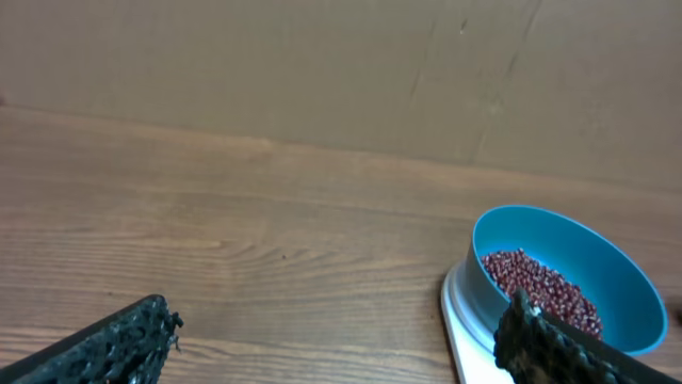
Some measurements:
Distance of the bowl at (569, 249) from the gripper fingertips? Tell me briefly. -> The gap is 378 mm.
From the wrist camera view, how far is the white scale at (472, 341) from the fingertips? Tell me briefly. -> About 285 mm straight-line.
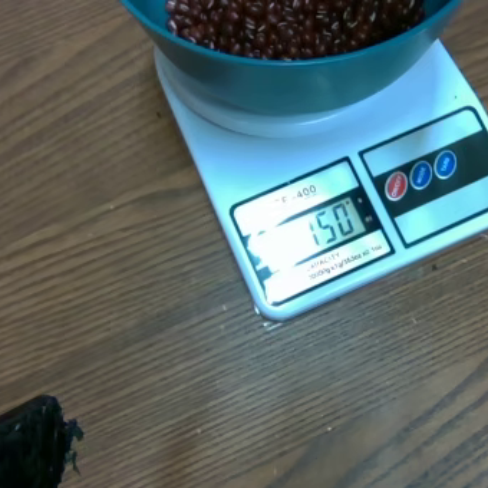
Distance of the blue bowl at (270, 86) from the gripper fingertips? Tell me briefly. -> The gap is 132 mm.
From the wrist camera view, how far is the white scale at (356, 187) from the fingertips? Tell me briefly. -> About 163 mm straight-line.
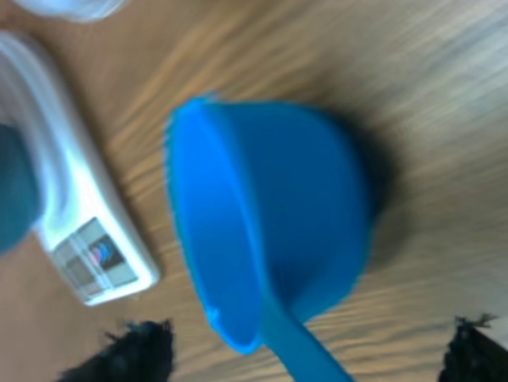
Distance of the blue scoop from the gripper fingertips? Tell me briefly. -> The gap is 39 mm.
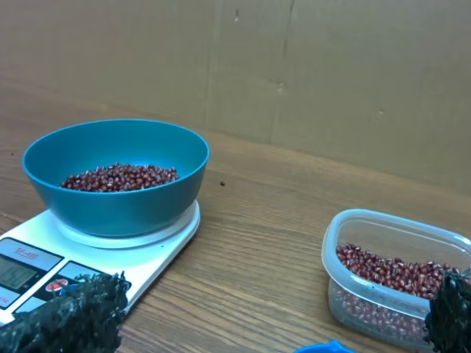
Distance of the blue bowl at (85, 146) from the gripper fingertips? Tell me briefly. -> The gap is 353 mm.
